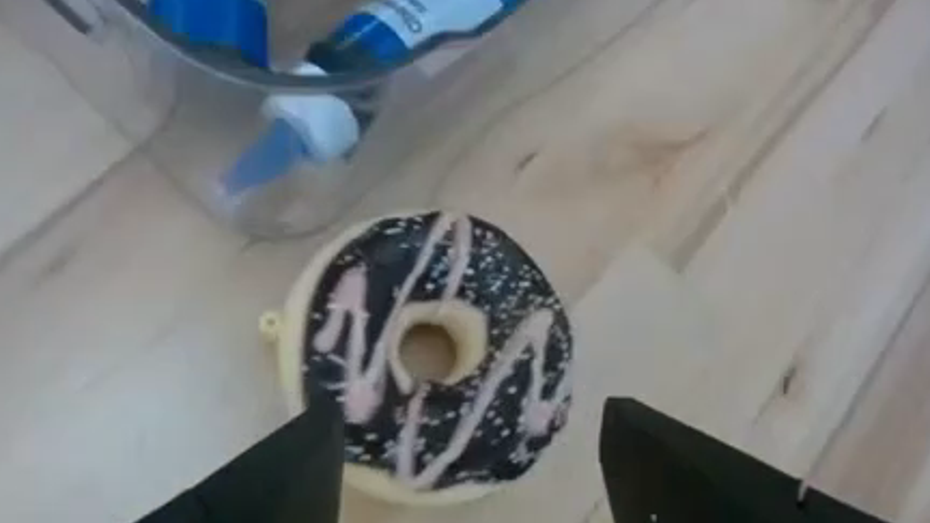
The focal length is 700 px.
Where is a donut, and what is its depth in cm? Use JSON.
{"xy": [448, 435], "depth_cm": 18.0}
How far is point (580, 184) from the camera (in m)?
0.243
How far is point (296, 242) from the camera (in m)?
0.215
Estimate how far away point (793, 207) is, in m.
0.261
